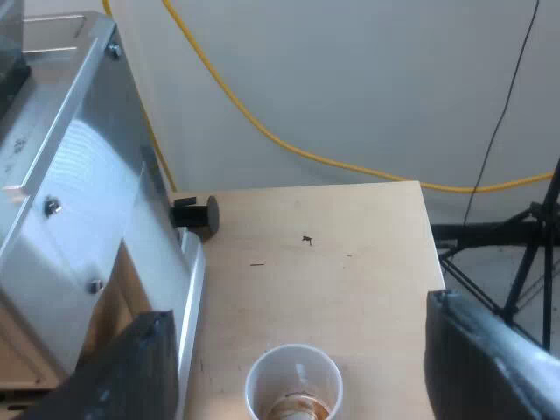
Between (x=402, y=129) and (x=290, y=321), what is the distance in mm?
730

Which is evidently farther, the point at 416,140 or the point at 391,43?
the point at 416,140

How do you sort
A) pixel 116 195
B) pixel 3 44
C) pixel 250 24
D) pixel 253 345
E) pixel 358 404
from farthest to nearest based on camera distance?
pixel 250 24 → pixel 253 345 → pixel 358 404 → pixel 116 195 → pixel 3 44

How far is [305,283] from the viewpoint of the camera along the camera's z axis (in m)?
0.63

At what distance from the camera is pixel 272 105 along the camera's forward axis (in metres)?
1.17

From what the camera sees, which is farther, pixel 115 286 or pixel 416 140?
pixel 416 140

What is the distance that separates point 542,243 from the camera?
4.000ft

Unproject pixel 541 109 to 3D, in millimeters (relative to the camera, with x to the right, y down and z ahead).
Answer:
(545, -237, 1160)

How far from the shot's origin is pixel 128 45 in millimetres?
1094

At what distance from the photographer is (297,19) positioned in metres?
1.04

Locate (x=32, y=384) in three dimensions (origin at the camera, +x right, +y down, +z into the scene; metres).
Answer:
(-0.143, 0.092, 0.302)

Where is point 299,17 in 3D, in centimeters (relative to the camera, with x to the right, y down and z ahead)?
(2.3, -39.2, 104.3)

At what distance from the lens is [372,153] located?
49.74 inches

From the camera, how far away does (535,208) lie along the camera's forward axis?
1.15 metres

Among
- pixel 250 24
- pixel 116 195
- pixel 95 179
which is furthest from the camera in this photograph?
pixel 250 24

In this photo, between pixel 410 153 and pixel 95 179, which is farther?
pixel 410 153

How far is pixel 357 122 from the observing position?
119.3 cm

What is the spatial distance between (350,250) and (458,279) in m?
0.90

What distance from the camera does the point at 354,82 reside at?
1119 millimetres

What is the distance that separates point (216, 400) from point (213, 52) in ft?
2.50

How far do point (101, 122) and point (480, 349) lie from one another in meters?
0.34

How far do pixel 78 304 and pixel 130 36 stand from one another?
88.5 centimetres

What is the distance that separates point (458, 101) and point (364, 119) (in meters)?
0.20
